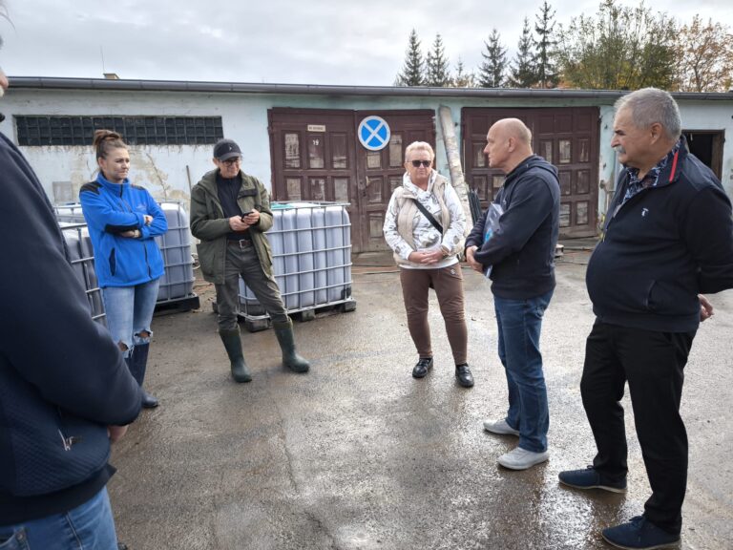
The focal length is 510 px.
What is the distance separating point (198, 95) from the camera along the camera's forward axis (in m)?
9.24

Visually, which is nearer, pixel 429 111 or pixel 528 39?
pixel 429 111

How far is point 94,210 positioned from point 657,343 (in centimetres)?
337

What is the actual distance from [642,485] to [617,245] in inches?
54.4

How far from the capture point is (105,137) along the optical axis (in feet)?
11.4

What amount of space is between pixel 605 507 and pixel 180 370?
140 inches

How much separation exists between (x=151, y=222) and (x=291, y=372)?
1.70m

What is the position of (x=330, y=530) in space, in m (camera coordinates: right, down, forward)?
(-0.17, 1.22, 2.43)

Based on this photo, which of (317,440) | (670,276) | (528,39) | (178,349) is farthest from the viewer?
(528,39)

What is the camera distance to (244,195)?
412 cm

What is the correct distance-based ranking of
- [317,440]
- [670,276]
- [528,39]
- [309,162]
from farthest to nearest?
[528,39], [309,162], [317,440], [670,276]

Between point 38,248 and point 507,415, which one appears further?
point 507,415

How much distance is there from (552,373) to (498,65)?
39.1m

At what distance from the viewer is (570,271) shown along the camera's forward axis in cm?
848

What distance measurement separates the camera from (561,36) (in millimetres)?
23266

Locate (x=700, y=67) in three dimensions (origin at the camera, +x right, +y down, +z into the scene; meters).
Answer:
(15.19, -9.45, 23.25)

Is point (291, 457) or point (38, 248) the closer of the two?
point (38, 248)

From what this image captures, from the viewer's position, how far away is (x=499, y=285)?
2848mm

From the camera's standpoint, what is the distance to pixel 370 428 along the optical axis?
11.3 feet

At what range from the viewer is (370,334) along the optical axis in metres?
5.48

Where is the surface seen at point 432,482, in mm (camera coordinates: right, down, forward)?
(363, 1136, 2795)

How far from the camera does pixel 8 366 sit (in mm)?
1046

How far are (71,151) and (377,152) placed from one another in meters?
5.59
